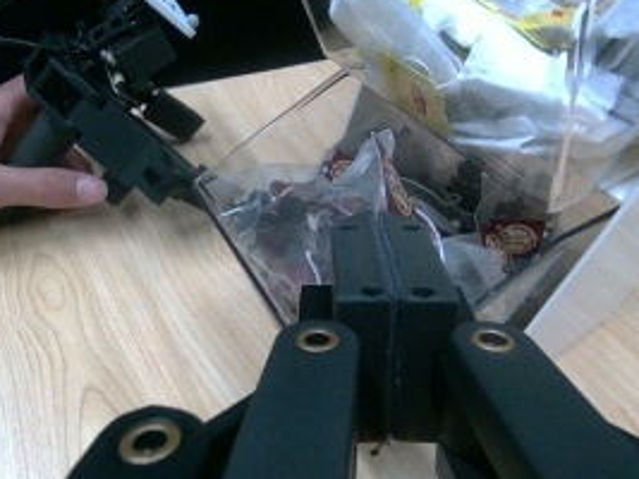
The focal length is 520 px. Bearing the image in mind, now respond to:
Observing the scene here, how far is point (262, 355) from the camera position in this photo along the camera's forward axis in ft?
0.875

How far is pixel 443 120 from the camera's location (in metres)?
0.174

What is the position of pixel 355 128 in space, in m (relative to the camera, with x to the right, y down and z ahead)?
(0.018, -0.057, 0.264)

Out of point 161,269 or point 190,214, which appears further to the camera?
point 190,214

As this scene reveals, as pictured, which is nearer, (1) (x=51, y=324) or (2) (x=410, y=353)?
(2) (x=410, y=353)

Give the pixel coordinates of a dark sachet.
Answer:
[379, 192]

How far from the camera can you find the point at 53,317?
0.272 m

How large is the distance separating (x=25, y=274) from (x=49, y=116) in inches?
3.56

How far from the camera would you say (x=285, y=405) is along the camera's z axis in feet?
0.198

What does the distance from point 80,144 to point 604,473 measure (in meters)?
0.275

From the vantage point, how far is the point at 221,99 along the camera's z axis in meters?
0.442

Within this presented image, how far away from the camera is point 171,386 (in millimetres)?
249

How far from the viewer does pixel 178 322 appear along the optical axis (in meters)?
0.277

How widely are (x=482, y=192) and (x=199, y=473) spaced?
0.573 ft

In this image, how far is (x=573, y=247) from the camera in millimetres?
184

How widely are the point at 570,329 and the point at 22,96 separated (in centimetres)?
32.2

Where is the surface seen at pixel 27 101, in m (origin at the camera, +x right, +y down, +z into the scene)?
(-0.167, -0.079, 0.297)

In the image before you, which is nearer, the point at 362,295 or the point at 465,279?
the point at 362,295
